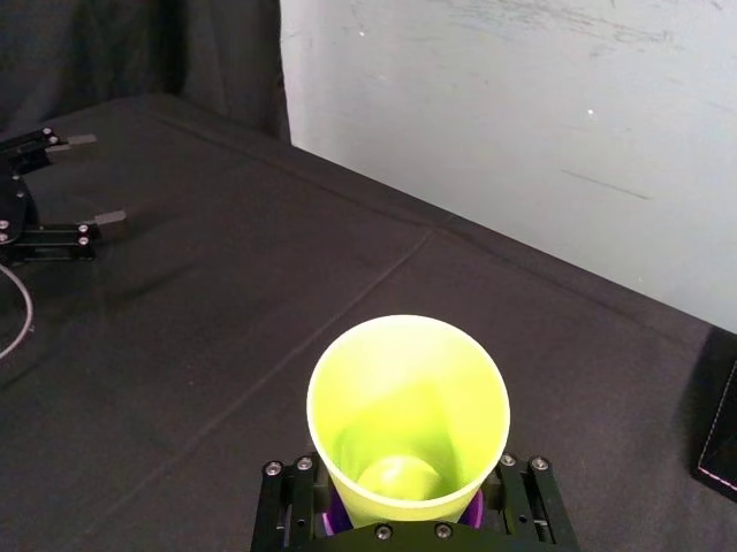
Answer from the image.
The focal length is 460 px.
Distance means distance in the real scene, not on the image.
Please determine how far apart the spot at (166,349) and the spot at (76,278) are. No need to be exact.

14 centimeters

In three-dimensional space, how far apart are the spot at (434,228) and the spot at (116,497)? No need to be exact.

35 centimeters

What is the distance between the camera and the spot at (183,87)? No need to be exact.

79 centimeters

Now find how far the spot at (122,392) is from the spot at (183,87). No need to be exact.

65 centimeters

